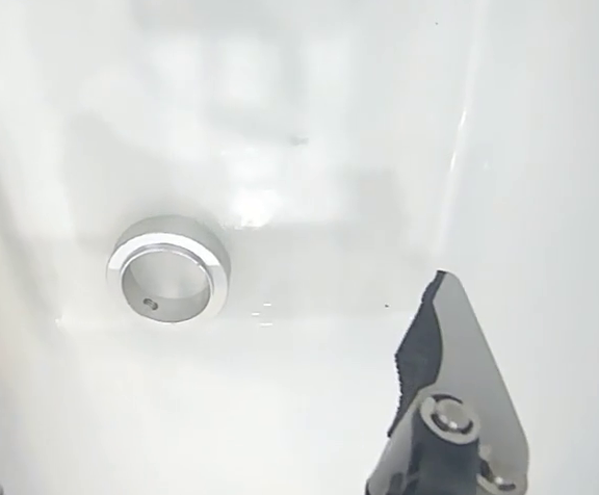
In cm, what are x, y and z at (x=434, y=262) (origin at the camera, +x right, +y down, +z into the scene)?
(5.2, 0.6, 21.4)

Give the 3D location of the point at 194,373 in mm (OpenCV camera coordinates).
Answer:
(-49, 61, 236)

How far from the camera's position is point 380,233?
20.4 centimetres

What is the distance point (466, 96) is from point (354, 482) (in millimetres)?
212

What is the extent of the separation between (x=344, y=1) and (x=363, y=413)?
0.187 metres

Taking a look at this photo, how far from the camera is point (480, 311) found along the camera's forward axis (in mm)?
227

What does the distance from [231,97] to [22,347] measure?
15.8cm

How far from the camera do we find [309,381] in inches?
9.61

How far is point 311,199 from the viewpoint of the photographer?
193 mm

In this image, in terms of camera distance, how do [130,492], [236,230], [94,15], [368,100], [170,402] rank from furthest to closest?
[130,492], [170,402], [236,230], [368,100], [94,15]

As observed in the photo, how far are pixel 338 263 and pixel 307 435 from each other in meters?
0.107

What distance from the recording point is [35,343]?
0.721ft

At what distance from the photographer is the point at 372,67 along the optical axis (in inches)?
6.69

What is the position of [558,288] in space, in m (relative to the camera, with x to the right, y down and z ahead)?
(0.101, 0.016, 0.222)

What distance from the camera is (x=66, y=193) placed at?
18.1 centimetres

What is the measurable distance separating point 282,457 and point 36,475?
148mm

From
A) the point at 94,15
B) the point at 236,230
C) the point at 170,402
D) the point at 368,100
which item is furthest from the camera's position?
the point at 170,402

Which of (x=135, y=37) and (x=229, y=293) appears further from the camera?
(x=229, y=293)

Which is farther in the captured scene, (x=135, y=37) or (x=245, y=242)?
(x=245, y=242)

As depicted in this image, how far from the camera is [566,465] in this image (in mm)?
294

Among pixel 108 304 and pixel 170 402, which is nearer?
pixel 108 304

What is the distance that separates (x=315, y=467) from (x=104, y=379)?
12.6 cm

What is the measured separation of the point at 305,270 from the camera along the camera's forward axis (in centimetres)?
21.0
